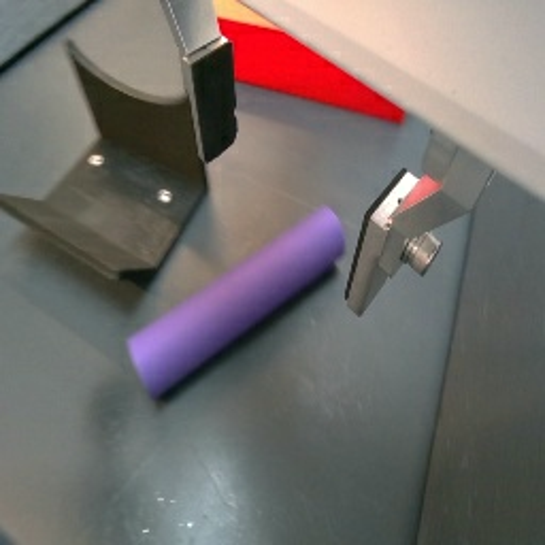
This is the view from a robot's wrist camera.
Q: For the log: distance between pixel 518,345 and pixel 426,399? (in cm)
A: 5.5
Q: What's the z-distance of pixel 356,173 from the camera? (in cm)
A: 29.9
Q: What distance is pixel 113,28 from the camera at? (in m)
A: 0.415
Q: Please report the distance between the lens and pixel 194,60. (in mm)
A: 147
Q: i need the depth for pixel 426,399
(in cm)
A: 21.0
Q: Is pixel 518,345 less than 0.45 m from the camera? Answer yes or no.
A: yes
